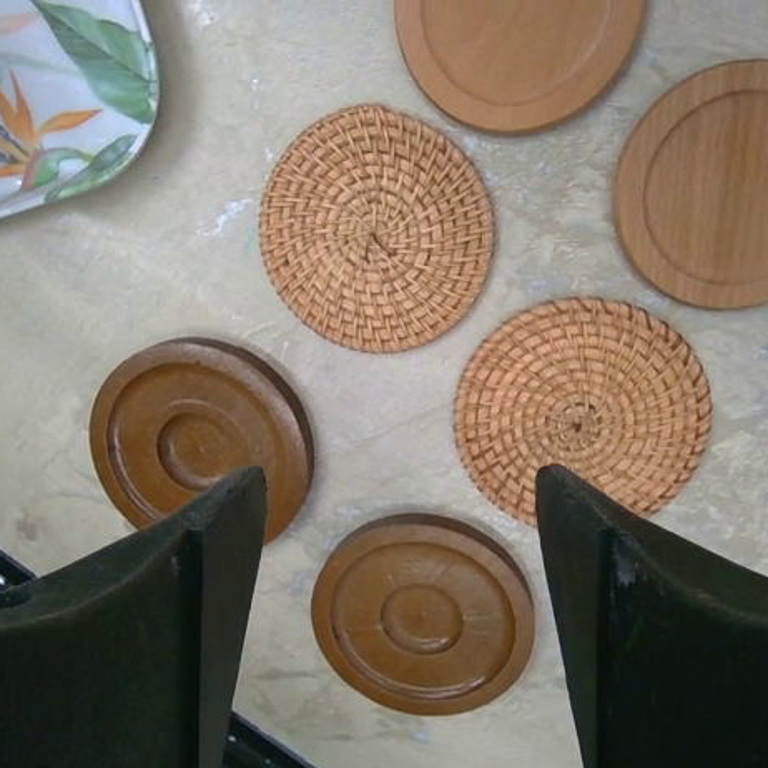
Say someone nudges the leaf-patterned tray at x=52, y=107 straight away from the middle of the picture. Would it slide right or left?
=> left
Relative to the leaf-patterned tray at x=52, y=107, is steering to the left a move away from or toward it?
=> toward
